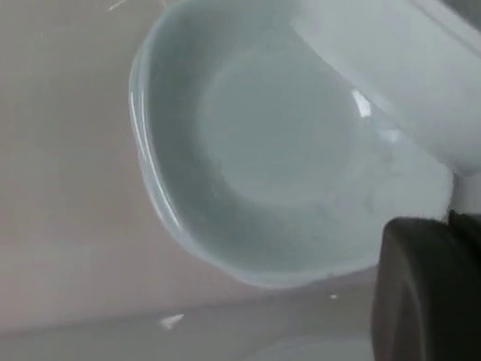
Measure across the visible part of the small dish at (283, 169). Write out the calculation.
Physical size ≈ 12.8 cm
Edges: (157, 21), (365, 268)
Size in pixels = √((365 − 157)² + (268 − 21)²) = 323 px
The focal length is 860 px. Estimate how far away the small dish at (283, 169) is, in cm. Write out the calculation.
Depth = focal length × physical size / size in pixels = 860 × 12.8 / 323 = 34.1 cm
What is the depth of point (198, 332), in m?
0.364
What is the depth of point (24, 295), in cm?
35.8
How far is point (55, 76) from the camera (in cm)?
38.0
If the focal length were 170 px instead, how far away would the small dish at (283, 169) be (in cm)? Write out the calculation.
Depth = focal length × physical size / size in pixels = 170 × 12.8 / 323 = 6.7 cm
